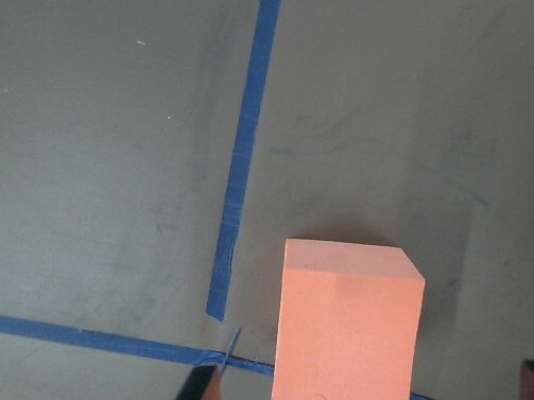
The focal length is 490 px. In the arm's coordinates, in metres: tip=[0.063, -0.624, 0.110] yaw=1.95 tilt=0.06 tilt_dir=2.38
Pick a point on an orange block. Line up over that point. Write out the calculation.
Orange block: at (350, 296)
Where the gripper would land: (352, 322)
Offset right in the picture: about -0.001 m
Offset up in the picture: about 0.012 m
Picture right, in the arm's axes = (cos(yaw), sin(yaw)) = (cos(1.95), sin(1.95)) = (-0.370, 0.929)
Picture up, in the arm's axes = (-sin(yaw), cos(yaw)) = (-0.929, -0.370)
Move = offset right * picture right + offset up * picture up = -0.001 * (-0.370, 0.929) + 0.012 * (-0.929, -0.370) = (-0.011, -0.005) m
Target = tip + move = (0.063, -0.624) + (-0.011, -0.005) = (0.052, -0.629) m
Distance to move = sqrt((-0.011)^2 + (-0.005)^2) = 0.012 m
Lined up before the move (within 0.02 m)? 0.012 < 0.02, so yes
